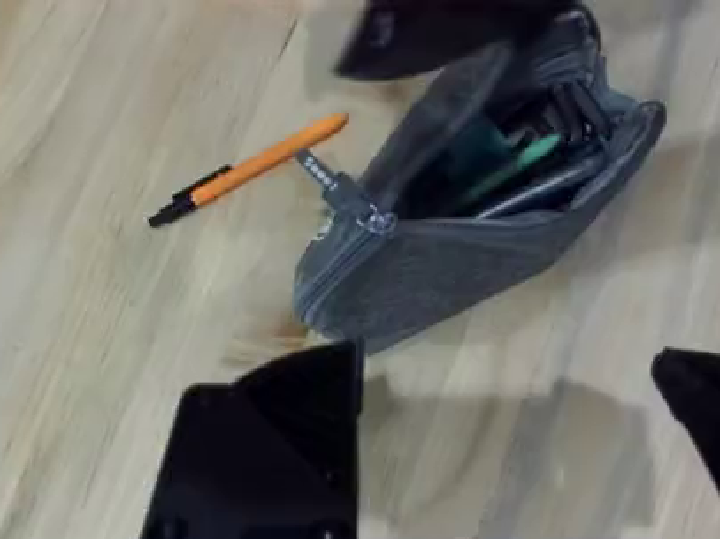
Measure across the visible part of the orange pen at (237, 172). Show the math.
True size ≈ 14.6 cm
Opposite edges: (150, 221), (345, 114)
Size in the image = √((345 − 150)² + (221 − 114)²) = 222 px
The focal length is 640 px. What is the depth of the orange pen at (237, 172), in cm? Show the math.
Depth = focal length × true size ÷ size in the image = 640 × 14.6 ÷ 222 = 42.1 cm
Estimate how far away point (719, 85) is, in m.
0.410
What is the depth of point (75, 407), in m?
0.411
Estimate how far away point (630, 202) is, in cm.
40.1
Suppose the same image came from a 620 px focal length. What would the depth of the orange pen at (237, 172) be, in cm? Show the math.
Depth = focal length × true size ÷ size in the image = 620 × 14.6 ÷ 222 = 40.8 cm
